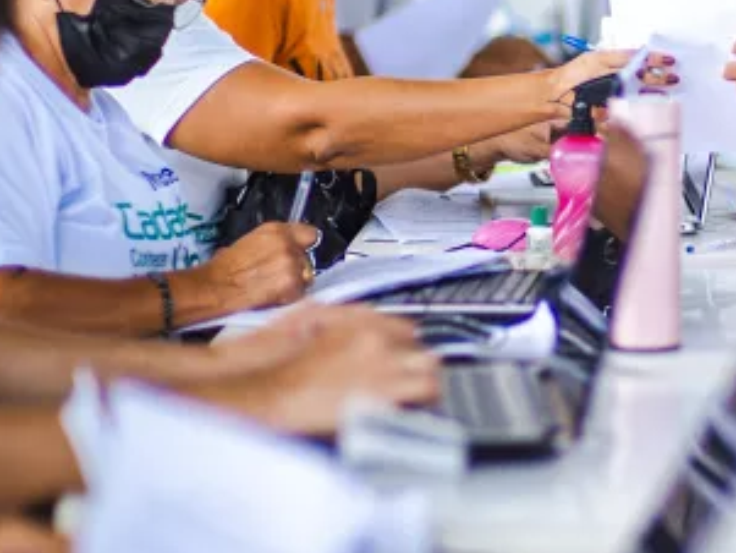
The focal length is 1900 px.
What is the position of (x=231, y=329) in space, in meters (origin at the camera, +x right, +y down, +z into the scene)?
(-0.14, 0.05, 2.01)

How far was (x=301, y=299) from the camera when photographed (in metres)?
2.14

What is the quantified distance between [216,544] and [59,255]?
4.31ft

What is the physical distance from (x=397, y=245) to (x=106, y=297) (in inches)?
20.8

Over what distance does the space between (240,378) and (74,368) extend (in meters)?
0.28

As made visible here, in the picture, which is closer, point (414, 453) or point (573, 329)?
point (414, 453)

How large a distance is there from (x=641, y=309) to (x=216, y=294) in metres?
0.56

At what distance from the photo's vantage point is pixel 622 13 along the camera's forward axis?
2339 millimetres

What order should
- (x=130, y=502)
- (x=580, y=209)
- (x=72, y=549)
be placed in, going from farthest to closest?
1. (x=580, y=209)
2. (x=72, y=549)
3. (x=130, y=502)

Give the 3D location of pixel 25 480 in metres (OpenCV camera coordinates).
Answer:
(-0.25, 0.15, 1.49)

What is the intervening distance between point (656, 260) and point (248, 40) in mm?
1326

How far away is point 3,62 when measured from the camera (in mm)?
2186

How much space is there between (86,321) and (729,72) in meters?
0.81

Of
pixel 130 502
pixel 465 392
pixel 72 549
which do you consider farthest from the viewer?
pixel 465 392

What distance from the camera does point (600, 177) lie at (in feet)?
6.59

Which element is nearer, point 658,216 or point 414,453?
point 414,453

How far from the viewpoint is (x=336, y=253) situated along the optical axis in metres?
2.61

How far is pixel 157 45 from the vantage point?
7.46 feet

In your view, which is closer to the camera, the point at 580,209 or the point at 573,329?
the point at 573,329

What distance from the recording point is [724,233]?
8.57ft

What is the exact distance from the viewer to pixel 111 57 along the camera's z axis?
2265 millimetres

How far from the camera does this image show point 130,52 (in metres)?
2.26

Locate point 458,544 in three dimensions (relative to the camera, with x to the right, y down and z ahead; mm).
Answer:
(62, 180, 1299)
